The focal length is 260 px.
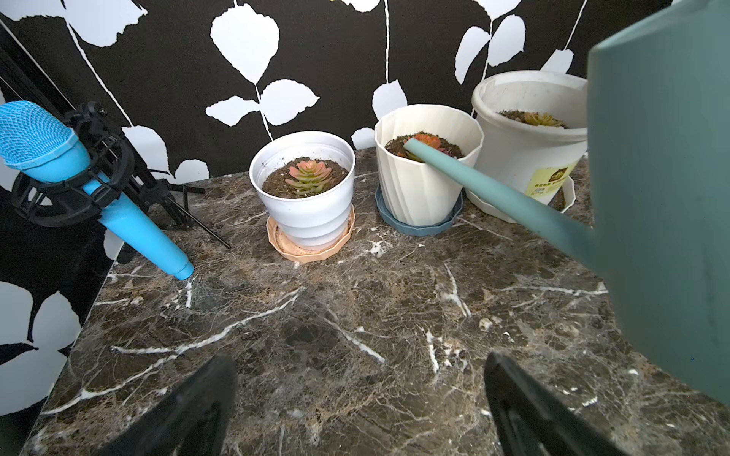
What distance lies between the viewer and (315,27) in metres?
0.407

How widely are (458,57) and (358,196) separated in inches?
12.64

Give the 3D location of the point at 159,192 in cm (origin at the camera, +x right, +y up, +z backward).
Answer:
(-27.2, 3.6, -35.0)

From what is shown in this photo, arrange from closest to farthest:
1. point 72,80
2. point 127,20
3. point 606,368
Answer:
point 606,368
point 127,20
point 72,80

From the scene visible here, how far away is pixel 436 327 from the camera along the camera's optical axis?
0.971 ft

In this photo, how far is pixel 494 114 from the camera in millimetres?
311

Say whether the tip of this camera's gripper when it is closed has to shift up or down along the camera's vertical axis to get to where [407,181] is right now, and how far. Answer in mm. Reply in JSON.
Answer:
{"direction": "up", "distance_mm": 96}

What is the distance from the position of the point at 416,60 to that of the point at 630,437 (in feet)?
1.767

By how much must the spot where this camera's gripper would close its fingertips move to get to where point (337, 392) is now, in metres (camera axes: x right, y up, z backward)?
(-0.021, -0.114, -0.167)

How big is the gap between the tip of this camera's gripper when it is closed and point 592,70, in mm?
169

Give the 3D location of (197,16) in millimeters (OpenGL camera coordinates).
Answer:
(-231, 274, -367)

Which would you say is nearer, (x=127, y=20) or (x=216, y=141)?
(x=127, y=20)

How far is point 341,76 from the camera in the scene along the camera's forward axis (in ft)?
1.526

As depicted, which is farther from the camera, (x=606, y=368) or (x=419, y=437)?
(x=606, y=368)

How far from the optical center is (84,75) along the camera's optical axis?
381 mm

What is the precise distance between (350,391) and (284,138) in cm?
30.0

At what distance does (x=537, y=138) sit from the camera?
29.0 cm

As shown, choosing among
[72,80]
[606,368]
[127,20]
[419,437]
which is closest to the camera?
[419,437]

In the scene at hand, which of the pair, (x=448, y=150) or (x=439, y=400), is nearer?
(x=439, y=400)

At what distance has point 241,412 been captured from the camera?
257 mm

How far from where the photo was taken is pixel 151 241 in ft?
0.994

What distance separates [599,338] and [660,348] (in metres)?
0.195

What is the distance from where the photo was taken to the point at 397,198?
348 millimetres

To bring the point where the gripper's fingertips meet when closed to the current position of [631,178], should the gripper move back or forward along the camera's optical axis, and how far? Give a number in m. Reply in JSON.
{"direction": "forward", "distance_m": 0.021}

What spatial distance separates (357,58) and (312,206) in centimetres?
30.6

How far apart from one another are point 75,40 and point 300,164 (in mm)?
353

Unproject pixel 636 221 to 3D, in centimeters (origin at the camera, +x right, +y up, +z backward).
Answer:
(13.0, 0.0, -12.0)
